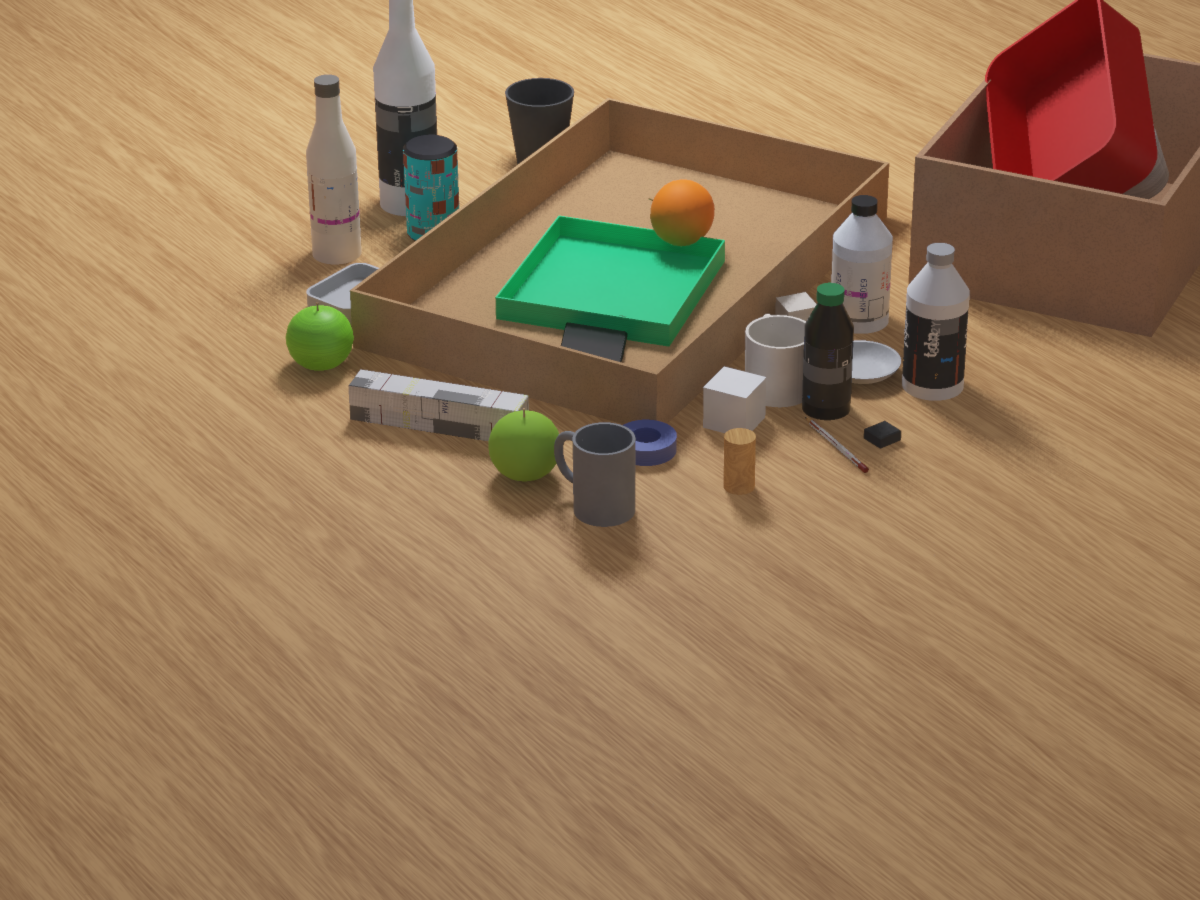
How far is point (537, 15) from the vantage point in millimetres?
4230

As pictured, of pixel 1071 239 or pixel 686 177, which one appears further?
pixel 686 177

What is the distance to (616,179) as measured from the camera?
12.353 ft

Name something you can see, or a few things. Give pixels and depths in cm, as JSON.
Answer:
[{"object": "mug", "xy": [600, 473], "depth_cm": 303.8}]

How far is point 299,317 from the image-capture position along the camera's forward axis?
3328 millimetres

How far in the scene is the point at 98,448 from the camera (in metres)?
3.214

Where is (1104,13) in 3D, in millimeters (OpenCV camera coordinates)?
(600, -519, 3500)

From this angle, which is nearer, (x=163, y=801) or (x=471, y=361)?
(x=163, y=801)

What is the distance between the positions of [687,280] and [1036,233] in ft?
1.377

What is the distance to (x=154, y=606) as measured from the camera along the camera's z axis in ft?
9.685

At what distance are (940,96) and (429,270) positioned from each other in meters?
0.860

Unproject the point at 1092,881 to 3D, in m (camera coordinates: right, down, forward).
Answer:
(0.431, 0.378, 2.577)

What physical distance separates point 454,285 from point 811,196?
49.6 cm

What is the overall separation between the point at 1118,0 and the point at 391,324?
56.46 inches

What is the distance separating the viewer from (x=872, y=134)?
388.1 cm

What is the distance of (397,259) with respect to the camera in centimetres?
343.1

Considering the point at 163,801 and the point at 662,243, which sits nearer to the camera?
the point at 163,801

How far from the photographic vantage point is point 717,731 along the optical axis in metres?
2.767
